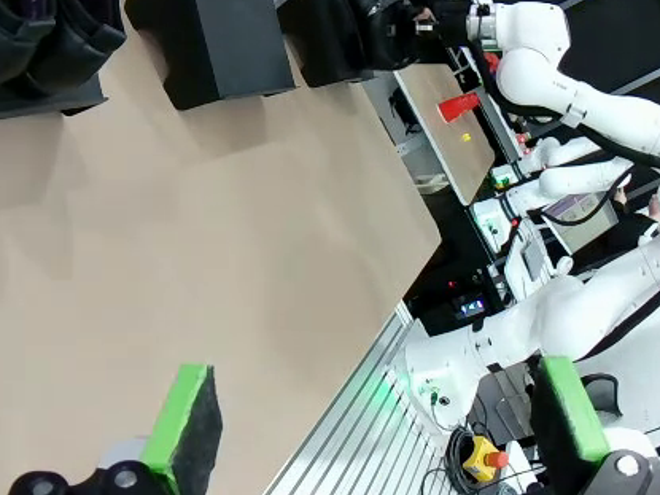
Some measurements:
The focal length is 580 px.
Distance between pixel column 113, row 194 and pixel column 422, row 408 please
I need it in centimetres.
80.5 centimetres
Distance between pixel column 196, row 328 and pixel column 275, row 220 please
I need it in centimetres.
23.4 centimetres
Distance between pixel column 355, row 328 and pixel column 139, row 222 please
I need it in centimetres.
36.7 centimetres
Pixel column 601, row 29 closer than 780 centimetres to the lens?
Yes
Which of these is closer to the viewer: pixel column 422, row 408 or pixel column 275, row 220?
Pixel column 275, row 220
